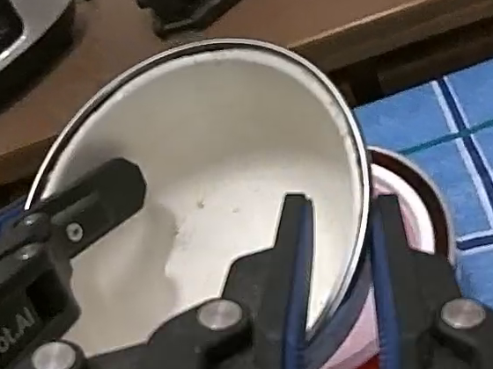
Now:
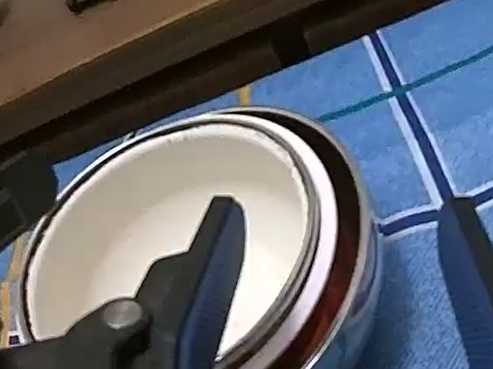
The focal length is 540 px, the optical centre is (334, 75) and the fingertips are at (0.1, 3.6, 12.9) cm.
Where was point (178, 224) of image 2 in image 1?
[256, 221]
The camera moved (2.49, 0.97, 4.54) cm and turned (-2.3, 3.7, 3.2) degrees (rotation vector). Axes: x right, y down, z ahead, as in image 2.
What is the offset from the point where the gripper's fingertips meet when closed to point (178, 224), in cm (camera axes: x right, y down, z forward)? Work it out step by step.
In image 1: (256, 221)
Lens distortion: too large to triangulate
Estimated depth ~ 18.5 cm
Right of the camera ~ -5.7 cm
Down from the camera ~ 5.4 cm
From the fingertips = (right, down, depth) - fingertips = (-5.7, 5.4, 18.5) - (0.1, 3.6, 12.9) = (-5.8, 1.8, 5.6) cm
If I closed now, would that point be between the fingertips? no
